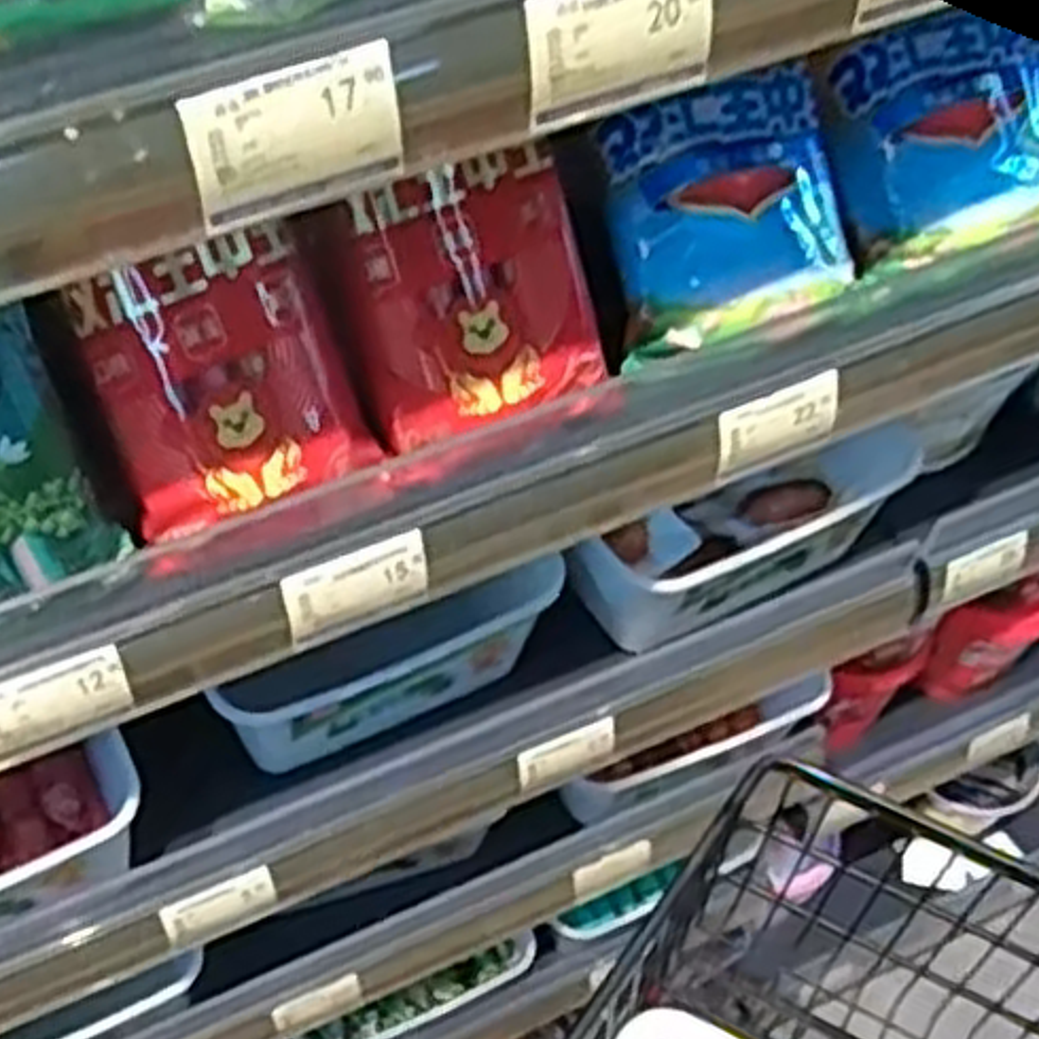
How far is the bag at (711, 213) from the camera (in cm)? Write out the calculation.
Endpoints: (689, 91), (744, 333)
True size ≈ 11.4 cm
Size in the image = √((744 - 689)² + (333 - 91)²) = 248 px
Focal length ≈ 1340 px
Distance = focal length · true size / size in the image = 1340 · 11.4 / 248 = 61.6 cm
